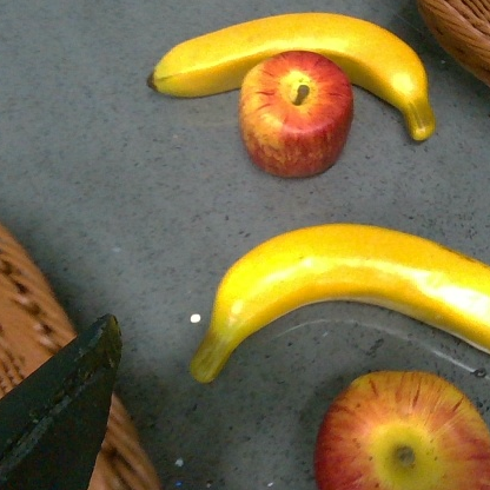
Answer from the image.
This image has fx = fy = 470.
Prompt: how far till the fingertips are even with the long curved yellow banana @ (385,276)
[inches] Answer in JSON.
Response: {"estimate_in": 4.1}

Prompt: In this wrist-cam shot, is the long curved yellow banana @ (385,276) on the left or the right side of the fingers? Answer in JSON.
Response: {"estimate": "right"}

